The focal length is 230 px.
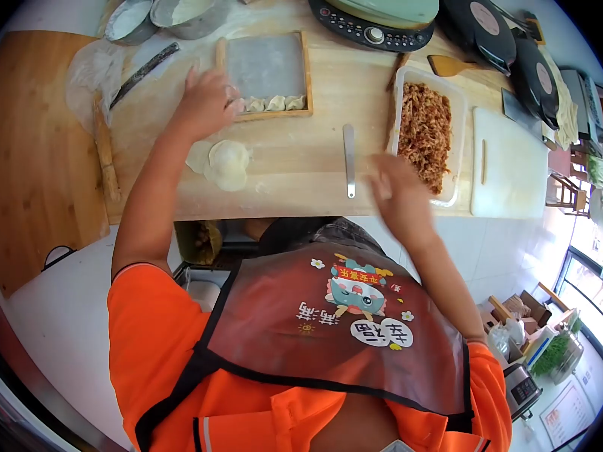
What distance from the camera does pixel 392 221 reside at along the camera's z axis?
1.002 ft

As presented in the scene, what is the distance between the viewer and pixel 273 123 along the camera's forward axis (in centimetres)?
43.9

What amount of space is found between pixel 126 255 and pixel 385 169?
403 mm

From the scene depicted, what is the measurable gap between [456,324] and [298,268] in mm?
257

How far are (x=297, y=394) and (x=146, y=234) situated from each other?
29.0 cm

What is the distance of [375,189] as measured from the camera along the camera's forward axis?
12.67 inches

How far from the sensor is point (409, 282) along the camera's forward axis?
29.6cm

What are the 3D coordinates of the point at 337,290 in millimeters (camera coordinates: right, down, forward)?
(42, 74, 259)

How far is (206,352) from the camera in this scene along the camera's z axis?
5.95 inches

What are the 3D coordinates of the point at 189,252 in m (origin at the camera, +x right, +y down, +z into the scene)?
(-0.571, 0.134, 1.083)

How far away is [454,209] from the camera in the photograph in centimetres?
48.8

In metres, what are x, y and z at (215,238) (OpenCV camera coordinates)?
(-0.407, 0.056, 1.045)

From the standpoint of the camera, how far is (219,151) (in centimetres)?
45.0

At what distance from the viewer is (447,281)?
10.90 inches

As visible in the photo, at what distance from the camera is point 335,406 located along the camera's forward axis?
0.13 m

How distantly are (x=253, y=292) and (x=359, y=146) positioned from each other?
14.65 inches
